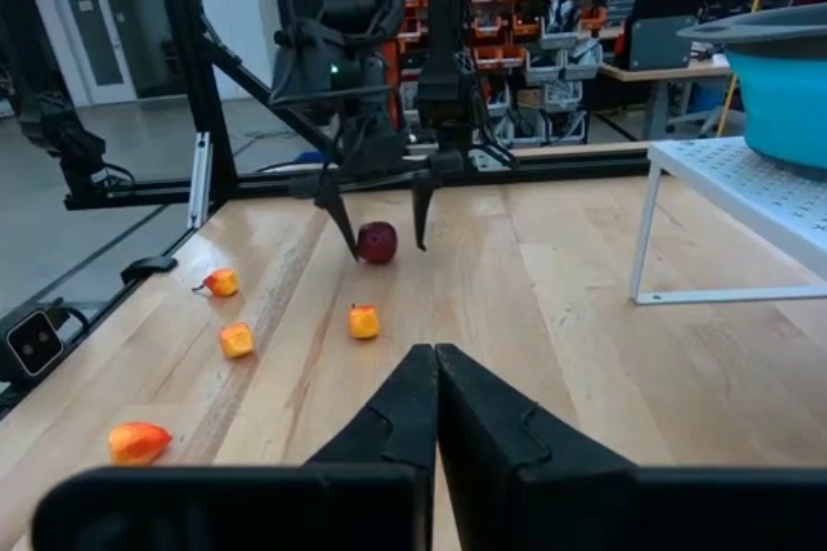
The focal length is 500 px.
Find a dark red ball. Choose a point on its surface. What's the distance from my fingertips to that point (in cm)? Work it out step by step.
Where the fingertips would meet: pixel (431, 362), depth ≈ 10.9 cm
Dark red ball: pixel (378, 235), depth ≈ 52.3 cm
Ahead = object depth - fingertip depth = 52.3 - 10.9 = 41.4 cm
Right of the fingertips ≈ -1.6 cm
Down from the fingertips ≈ -6.3 cm
Total distance = √(ahead² + right² + down²) = √(41.4² + (-1.6)² + (-6.3)²) = 41.9 cm
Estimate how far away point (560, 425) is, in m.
0.067
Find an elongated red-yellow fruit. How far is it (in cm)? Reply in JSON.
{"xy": [140, 439], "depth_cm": 31.3}
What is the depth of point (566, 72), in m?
2.098
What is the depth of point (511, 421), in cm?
6.9
